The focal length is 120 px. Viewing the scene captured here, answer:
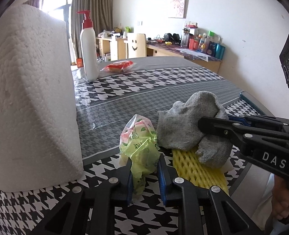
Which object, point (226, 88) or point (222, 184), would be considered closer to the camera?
point (222, 184)

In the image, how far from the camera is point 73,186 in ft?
0.336

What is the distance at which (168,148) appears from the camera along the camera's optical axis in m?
0.148

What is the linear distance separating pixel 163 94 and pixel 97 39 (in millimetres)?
3111

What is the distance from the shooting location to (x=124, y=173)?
0.086 metres

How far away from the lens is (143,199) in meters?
0.101

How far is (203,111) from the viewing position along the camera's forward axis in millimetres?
124

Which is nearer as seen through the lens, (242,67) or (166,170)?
(166,170)

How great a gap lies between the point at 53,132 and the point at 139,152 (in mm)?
72

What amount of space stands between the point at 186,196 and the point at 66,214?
0.074 metres

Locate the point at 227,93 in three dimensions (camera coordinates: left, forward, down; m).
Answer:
(-0.247, 0.300, -0.076)

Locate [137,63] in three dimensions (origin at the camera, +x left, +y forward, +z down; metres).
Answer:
(0.024, 0.416, -0.199)

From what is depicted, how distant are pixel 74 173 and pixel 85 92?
0.199 m

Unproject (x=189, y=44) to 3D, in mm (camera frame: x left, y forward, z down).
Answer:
(-434, 977, -725)

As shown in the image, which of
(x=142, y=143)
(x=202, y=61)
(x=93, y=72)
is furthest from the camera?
(x=202, y=61)

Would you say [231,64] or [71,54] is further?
[71,54]

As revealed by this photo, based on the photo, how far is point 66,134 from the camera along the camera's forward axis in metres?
0.094

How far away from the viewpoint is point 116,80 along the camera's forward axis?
0.298 meters

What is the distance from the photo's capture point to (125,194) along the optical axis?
2.57 inches

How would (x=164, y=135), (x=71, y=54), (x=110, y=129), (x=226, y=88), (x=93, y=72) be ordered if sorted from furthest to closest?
(x=71, y=54)
(x=226, y=88)
(x=93, y=72)
(x=110, y=129)
(x=164, y=135)

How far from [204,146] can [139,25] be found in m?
2.405

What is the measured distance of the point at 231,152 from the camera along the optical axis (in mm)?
146

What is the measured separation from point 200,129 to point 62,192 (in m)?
0.171
